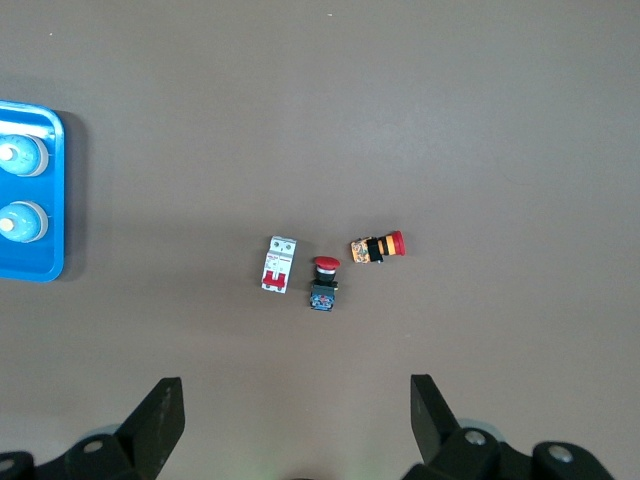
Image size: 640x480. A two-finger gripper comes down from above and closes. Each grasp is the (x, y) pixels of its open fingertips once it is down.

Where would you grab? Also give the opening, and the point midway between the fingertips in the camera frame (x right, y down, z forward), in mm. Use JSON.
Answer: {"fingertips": [[306, 280], [342, 284]], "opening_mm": 56, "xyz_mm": [4, 63, 600]}

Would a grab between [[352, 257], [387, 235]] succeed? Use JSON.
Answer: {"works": false, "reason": "finger_hits_object"}

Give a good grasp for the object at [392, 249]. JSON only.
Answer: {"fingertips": [[373, 228], [380, 265]]}

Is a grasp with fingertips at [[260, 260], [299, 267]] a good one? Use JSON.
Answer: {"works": true}

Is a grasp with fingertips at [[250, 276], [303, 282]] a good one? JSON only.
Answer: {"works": true}

